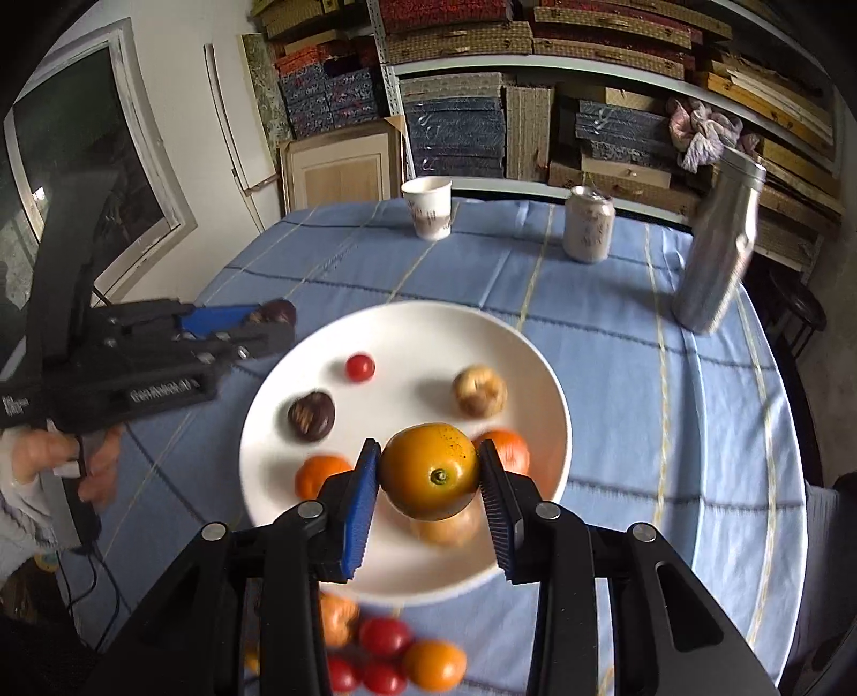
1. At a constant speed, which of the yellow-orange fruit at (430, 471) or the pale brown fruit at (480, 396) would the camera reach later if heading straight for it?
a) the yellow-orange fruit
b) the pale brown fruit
b) the pale brown fruit
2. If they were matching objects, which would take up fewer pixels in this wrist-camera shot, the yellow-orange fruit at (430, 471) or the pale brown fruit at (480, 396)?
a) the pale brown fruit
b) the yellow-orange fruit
a) the pale brown fruit
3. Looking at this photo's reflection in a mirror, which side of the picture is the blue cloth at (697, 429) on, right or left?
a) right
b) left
b) left
